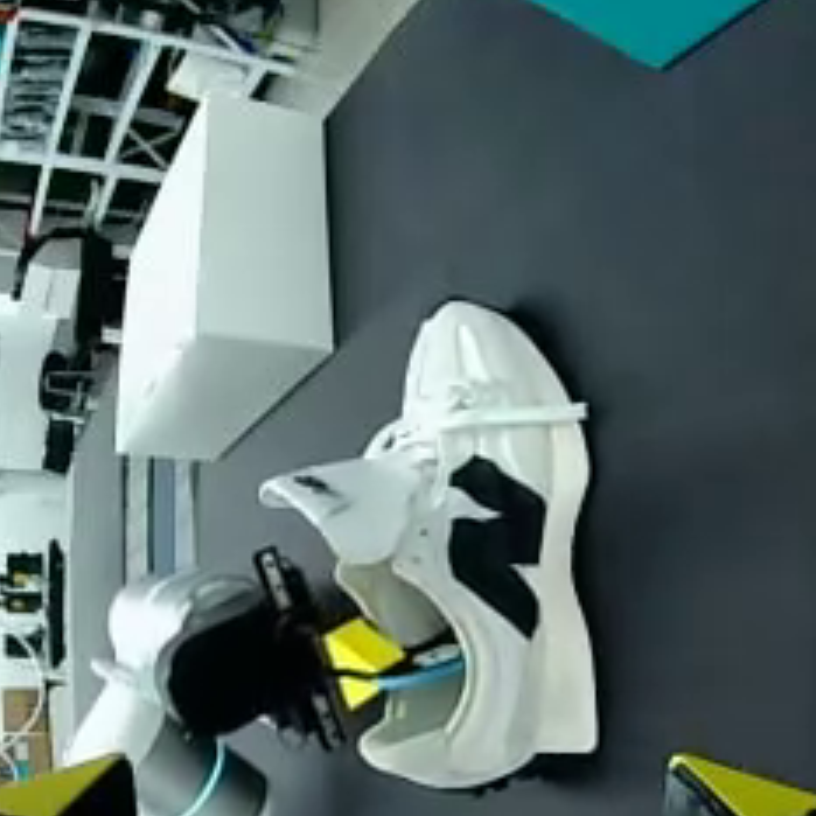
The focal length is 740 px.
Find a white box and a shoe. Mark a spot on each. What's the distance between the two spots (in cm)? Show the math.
White box: at (229, 306), depth ≈ 64.2 cm
Shoe: at (446, 523), depth ≈ 38.1 cm
Difference across the image ≈ 26.2 cm
Depth difference = 64.2 − 38.1 = 26.1 cm
Distance = √(difference across the image² + depth difference²) = √(26.2² + 26.1²) = 37.0 cm
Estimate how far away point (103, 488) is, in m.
1.918
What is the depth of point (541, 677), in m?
0.378
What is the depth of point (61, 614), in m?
3.770
